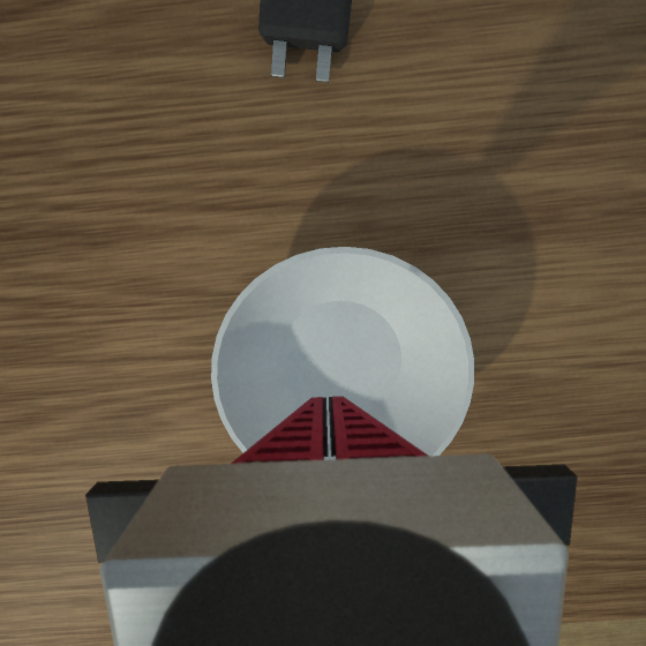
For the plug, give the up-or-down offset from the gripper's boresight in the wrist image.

up 6.4 in

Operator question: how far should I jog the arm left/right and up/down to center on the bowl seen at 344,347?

right 0.4 in, up 0.2 in

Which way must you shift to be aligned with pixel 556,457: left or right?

right

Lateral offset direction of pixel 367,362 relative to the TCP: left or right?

right

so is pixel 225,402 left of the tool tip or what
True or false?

true

